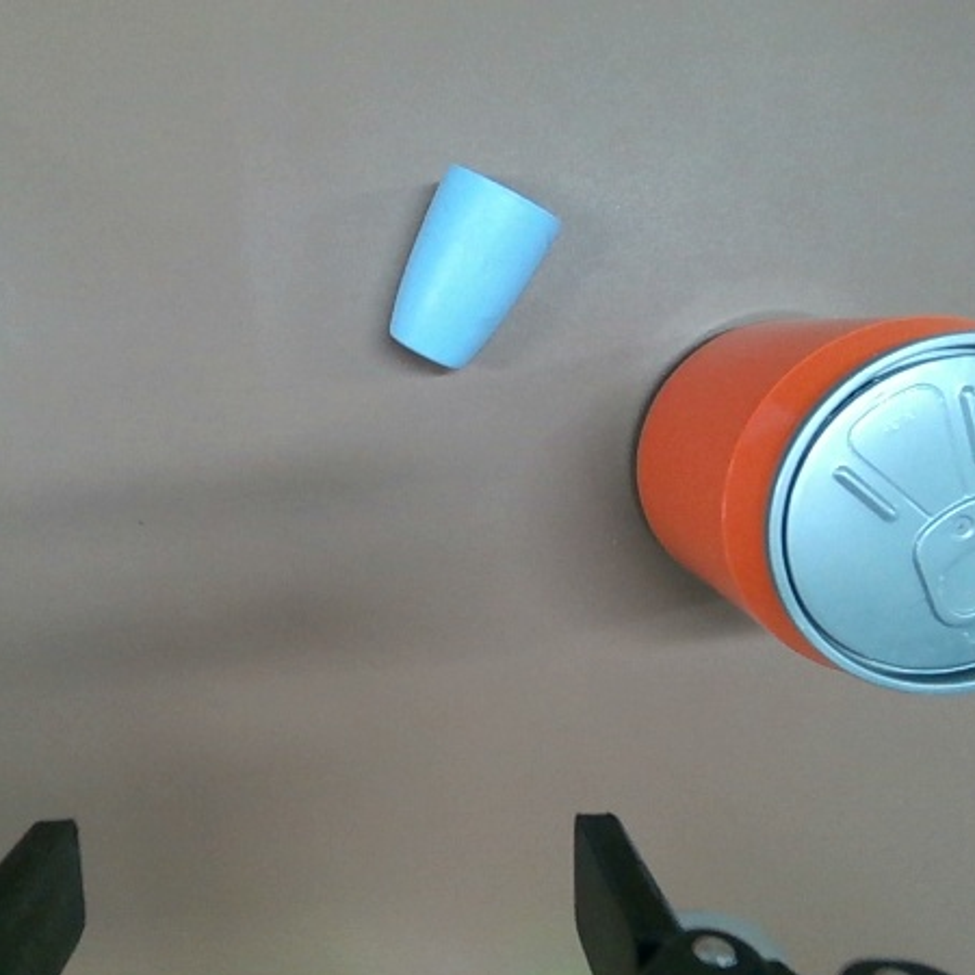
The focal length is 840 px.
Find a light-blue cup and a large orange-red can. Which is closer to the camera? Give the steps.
Light-blue cup: at (473, 269), depth ≈ 49.3 cm
Large orange-red can: at (726, 490), depth ≈ 41.4 cm
Depths: 41.4 < 49.3
Closer to the camera: large orange-red can
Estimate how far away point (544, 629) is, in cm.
60.2
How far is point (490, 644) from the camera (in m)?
0.606
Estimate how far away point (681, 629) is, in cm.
59.7
